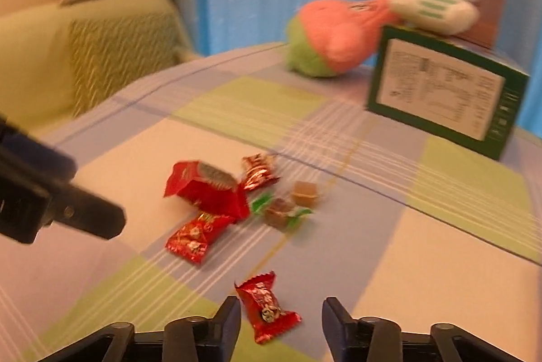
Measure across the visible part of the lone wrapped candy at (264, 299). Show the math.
True span ≈ 3.9 cm
Edges: (254, 276), (280, 335)
Span in pixels = √((280 - 254)² + (335 - 276)²) = 64 px
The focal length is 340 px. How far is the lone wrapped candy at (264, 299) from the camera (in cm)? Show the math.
Depth = focal length · true span / span in pixels = 340 · 3.9 / 64 = 20.7 cm
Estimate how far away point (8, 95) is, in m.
0.83
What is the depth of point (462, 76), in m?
0.35
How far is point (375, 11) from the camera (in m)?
0.47
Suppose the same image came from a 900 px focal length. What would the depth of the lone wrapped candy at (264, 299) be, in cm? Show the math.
Depth = focal length · true span / span in pixels = 900 · 3.9 / 64 = 54.8 cm
